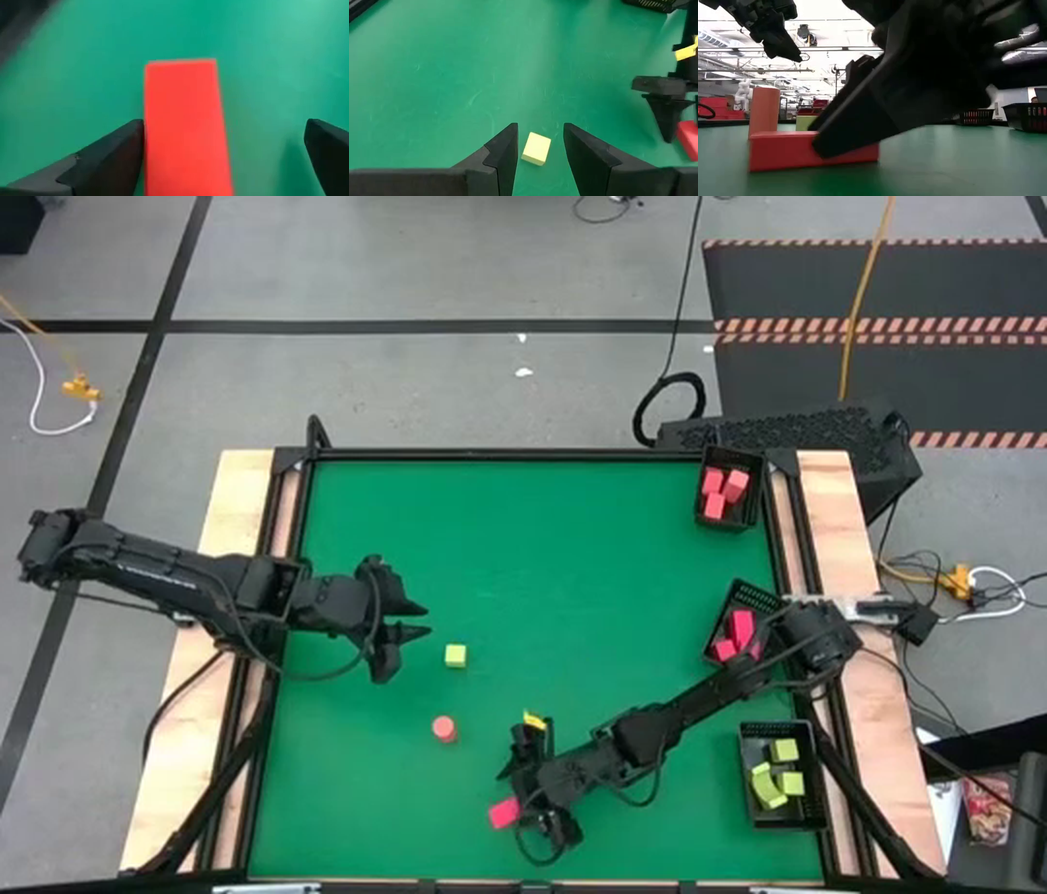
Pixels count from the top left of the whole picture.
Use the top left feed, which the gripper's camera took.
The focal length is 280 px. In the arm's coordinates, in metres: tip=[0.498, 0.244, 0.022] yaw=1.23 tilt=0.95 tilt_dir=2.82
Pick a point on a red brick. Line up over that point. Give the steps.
Red brick: at (183, 137)
Spot straight below the gripper: (226, 129)
Gap right in the image ≈ -0.015 m
Gap up in the image ≈ -0.008 m
Image right, in the arm's axes = (cos(yaw), sin(yaw)) = (cos(1.23), sin(1.23)) = (0.334, 0.942)
Image up, in the arm's axes = (-sin(yaw), cos(yaw)) = (-0.942, 0.334)
Move = gap right * image right + gap up * image up = -0.015 * (0.334, 0.942) + (-0.008) * (-0.942, 0.334) = (0.003, -0.017) m
New position = tip + move = (0.498, 0.244) + (0.003, -0.017) = (0.501, 0.227) m
Distance to move = sqrt(0.003^2 + (-0.017)^2) = 0.017 m
Lined up before the move (within 0.02 m)? 0.017 < 0.02, so yes
